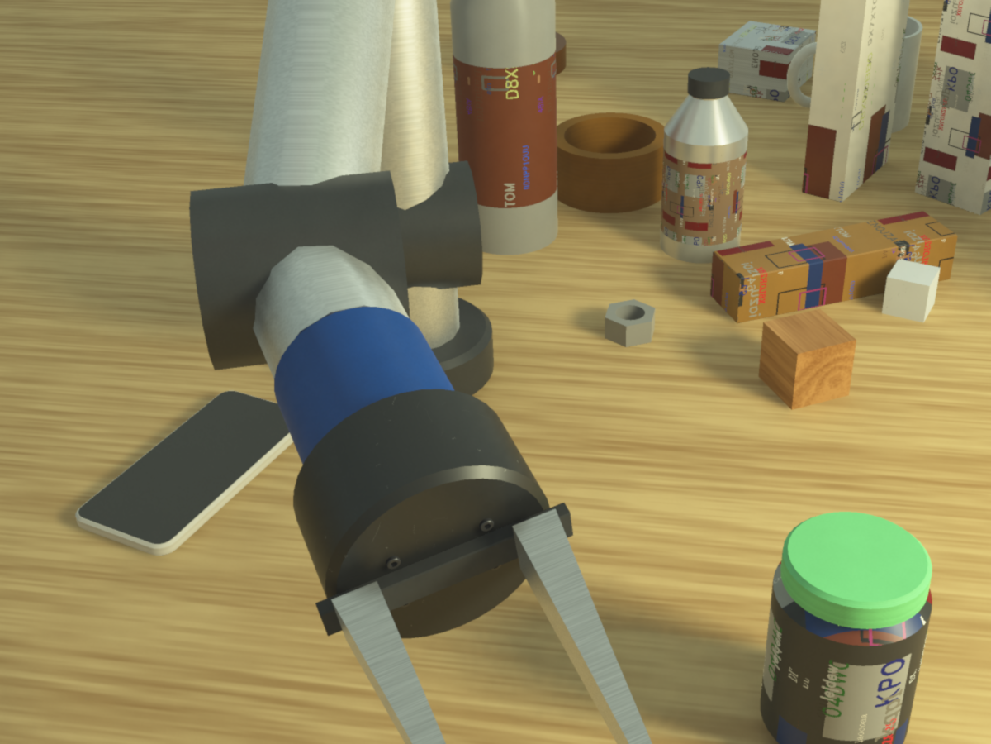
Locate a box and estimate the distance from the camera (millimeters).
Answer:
(764, 59), 1233 millimeters

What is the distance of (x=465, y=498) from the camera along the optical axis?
42.9 centimetres

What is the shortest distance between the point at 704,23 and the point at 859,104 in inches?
18.26

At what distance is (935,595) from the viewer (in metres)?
0.673

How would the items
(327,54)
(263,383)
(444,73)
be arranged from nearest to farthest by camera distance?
(327,54) → (263,383) → (444,73)

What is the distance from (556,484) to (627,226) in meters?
0.337

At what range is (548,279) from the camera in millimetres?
971

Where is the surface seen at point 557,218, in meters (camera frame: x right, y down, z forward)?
(0.051, -0.125, 1.054)

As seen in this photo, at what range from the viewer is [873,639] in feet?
1.751

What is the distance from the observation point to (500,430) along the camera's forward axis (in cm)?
45.6

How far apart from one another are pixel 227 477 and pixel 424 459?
14.53 inches

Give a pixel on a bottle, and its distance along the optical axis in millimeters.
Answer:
(703,170), 941 millimeters

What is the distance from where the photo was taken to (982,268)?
0.960 metres

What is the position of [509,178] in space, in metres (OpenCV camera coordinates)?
(0.011, -0.144, 0.970)

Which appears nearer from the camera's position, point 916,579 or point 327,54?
point 916,579

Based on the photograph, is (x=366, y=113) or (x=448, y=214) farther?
(x=448, y=214)

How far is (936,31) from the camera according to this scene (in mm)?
1399

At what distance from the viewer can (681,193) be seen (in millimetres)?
957

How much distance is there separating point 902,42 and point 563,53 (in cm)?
38.2
